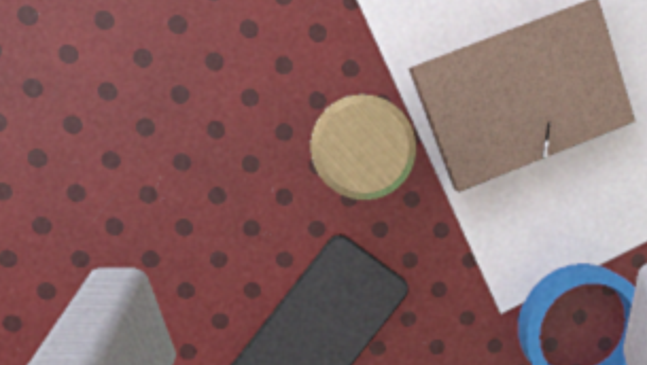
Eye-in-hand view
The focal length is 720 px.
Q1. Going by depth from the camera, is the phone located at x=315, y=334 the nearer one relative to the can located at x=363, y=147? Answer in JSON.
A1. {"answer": false}

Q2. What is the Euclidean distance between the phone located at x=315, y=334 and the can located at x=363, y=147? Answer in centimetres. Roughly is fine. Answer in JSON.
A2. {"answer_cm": 19}

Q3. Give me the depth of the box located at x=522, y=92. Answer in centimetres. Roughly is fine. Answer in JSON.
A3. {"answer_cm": 47}

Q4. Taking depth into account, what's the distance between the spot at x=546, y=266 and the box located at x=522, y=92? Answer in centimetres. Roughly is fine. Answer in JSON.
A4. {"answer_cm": 13}

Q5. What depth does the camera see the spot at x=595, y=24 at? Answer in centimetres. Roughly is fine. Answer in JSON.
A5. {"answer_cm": 47}

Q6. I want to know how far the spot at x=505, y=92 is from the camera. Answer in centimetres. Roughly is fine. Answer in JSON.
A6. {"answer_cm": 47}

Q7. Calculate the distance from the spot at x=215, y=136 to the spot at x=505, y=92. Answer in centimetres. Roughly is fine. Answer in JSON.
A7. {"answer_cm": 20}

